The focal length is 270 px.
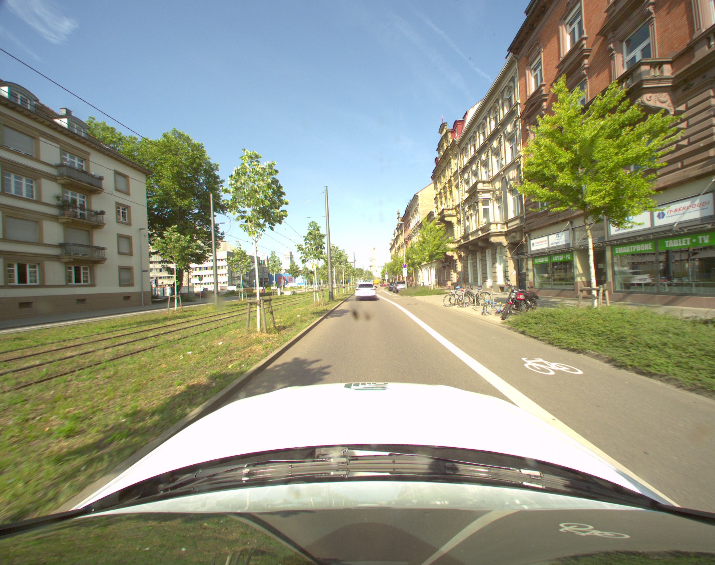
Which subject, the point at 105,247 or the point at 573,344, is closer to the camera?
the point at 573,344

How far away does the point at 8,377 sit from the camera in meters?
5.21

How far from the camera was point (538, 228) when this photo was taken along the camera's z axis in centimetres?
1682

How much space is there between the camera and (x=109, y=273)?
83.8 feet

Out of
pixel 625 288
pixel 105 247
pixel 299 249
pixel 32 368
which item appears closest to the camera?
pixel 32 368

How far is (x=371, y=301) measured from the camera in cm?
2092

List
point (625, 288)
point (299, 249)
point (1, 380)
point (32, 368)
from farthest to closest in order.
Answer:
point (299, 249), point (625, 288), point (32, 368), point (1, 380)

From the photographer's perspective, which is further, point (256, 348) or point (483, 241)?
point (483, 241)

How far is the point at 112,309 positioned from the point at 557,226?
36885 mm

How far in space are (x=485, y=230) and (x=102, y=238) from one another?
3469cm

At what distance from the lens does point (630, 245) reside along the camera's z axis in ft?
36.4

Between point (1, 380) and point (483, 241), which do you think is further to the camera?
point (483, 241)

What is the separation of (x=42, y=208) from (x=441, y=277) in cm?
4264

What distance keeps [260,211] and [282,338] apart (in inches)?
140

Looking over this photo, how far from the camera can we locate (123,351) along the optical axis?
7060 millimetres

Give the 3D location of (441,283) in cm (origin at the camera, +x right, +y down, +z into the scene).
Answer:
(1181, 34, 3991)

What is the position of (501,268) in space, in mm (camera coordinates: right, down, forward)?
(11719, -1036, 22613)

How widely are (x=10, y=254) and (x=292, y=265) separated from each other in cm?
3175

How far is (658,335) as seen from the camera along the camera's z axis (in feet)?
15.2

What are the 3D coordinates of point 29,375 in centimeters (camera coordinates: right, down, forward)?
(-654, 184, 526)

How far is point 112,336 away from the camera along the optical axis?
9.73 meters

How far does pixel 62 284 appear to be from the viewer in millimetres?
21606

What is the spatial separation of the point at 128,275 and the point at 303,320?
92.3ft
